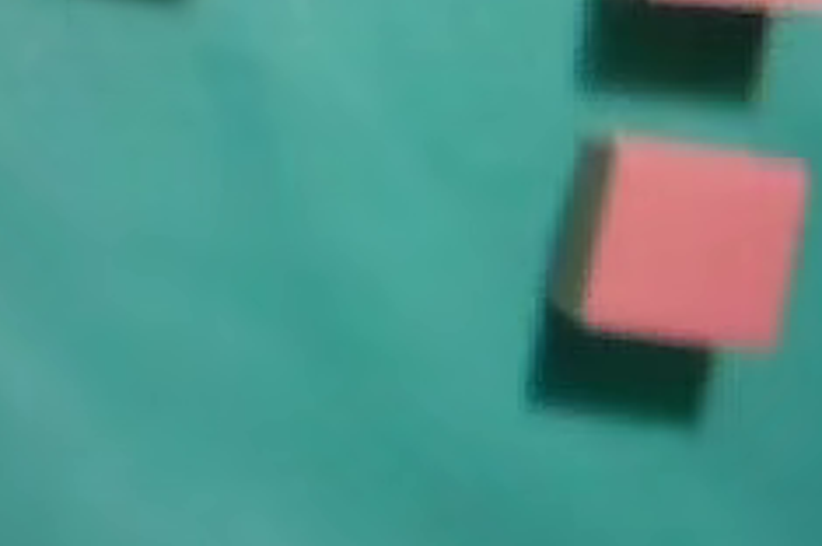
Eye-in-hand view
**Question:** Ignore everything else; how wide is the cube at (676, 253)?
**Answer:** Approx. 1.5 inches.

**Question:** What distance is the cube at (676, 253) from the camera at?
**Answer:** Approx. 10.2 inches.

